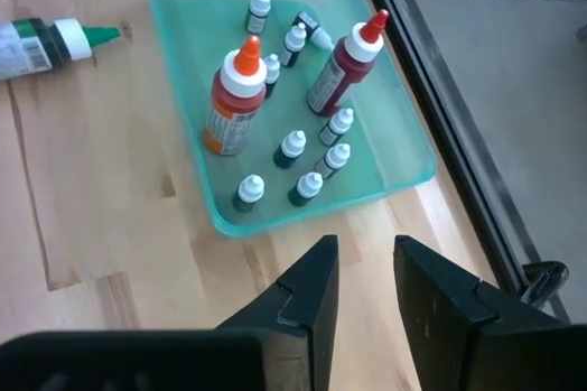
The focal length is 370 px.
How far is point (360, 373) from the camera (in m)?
0.287
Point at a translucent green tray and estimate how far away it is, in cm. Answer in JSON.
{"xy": [199, 19], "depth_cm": 33.9}
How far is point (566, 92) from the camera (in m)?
2.245
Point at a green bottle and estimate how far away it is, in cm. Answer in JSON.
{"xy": [30, 47], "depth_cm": 24.2}
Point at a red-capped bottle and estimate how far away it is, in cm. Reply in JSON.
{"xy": [346, 70], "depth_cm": 29.7}
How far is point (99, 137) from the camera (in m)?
0.270
